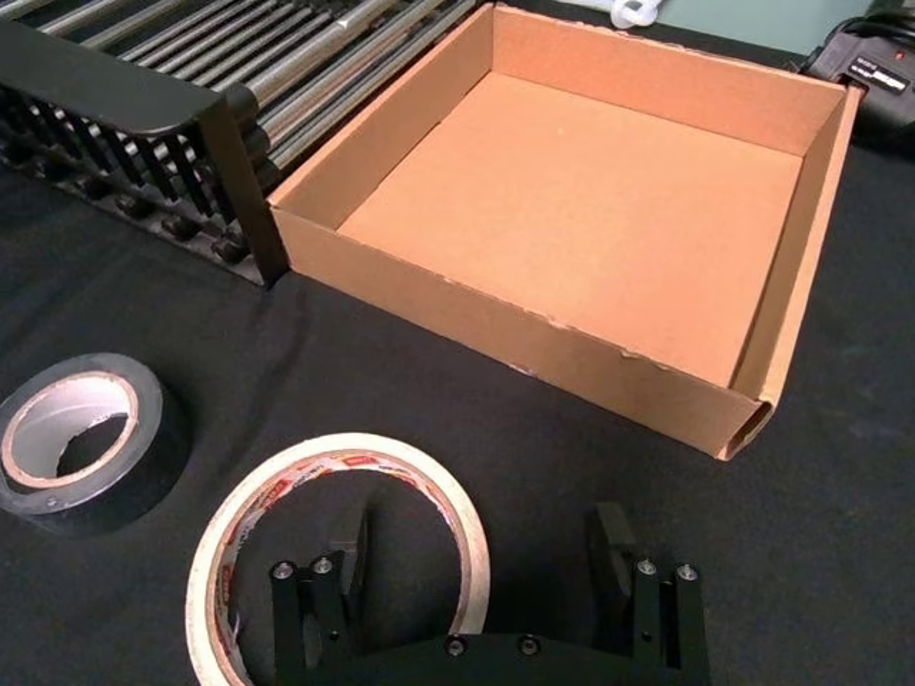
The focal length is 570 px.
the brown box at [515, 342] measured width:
8 inches.
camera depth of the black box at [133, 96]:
7 inches.
